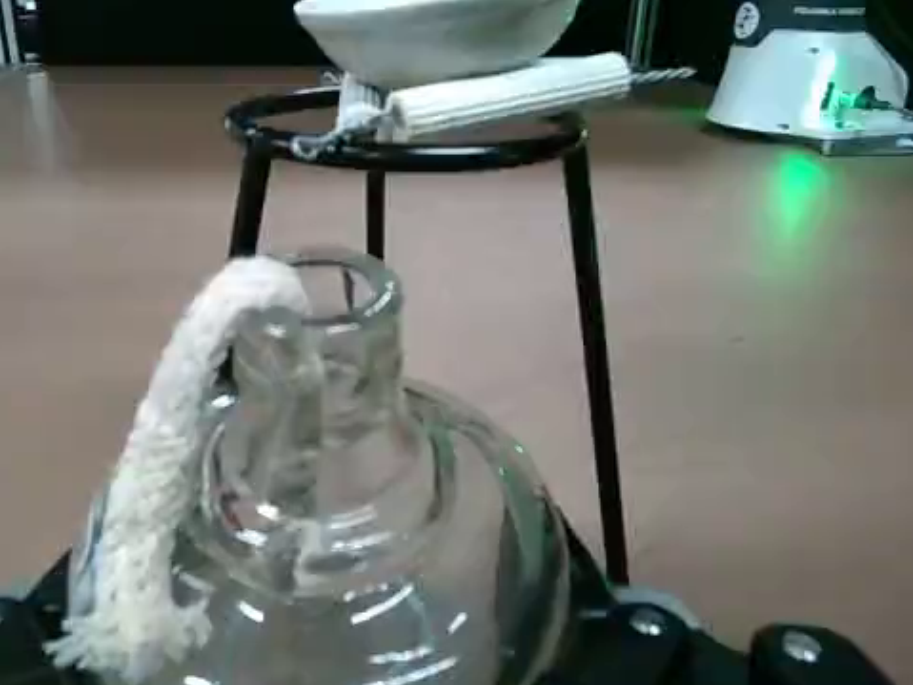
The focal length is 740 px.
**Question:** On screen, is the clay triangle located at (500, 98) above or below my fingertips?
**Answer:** The clay triangle located at (500, 98) appears above the fingertips in the frame.

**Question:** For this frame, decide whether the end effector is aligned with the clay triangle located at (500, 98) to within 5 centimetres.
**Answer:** No.

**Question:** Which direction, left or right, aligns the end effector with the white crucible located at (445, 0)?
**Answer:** Confirmed: right.

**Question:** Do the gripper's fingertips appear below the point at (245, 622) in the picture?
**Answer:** No.

